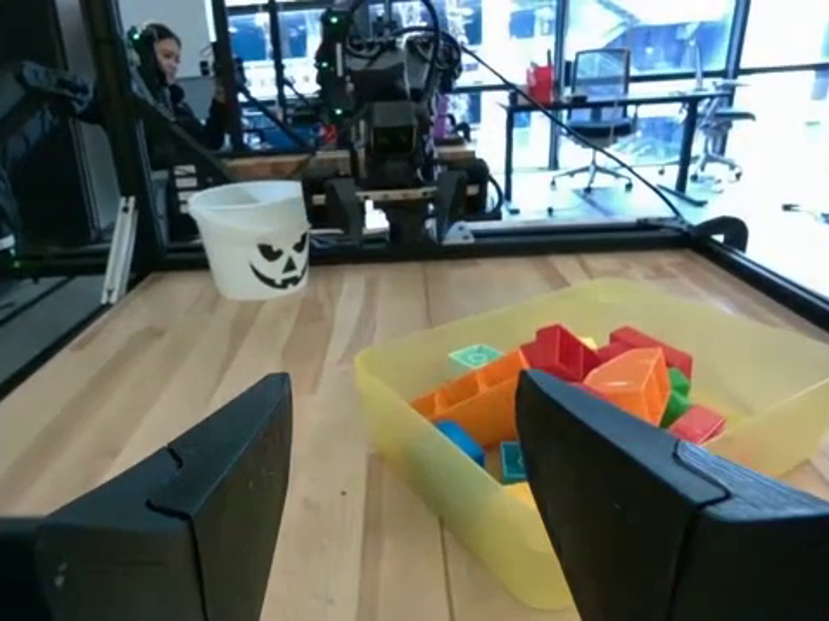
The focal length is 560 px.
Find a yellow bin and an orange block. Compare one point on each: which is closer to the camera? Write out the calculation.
Yellow bin: pixel (772, 376), depth ≈ 37.8 cm
Orange block: pixel (627, 380), depth ≈ 32.7 cm
Compare the depths: 32.7 < 37.8
Closer to the camera: orange block
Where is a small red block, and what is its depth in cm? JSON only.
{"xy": [558, 354], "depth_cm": 38.8}
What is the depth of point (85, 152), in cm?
331.2
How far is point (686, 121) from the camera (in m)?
4.198
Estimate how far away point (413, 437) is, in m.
0.322
